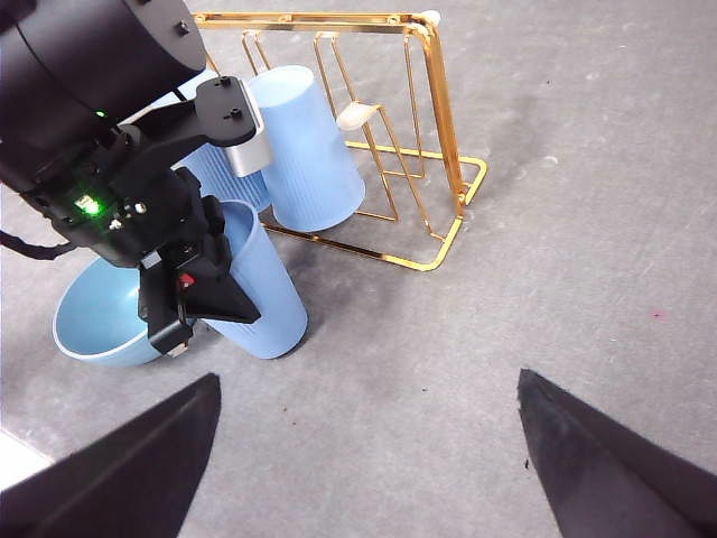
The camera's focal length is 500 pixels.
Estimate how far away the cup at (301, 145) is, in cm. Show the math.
Real size: about 12.5 cm
Opposite edges: (275, 68), (328, 226)
Size in pixels = sqrt((328 - 275)^2 + (226 - 68)^2) = 167 px
Depth = focal length * real size / size in pixels = 500 * 12.5 / 167 = 37.4 cm
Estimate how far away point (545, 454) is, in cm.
10.5
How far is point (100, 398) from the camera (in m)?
0.428
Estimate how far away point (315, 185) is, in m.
0.388
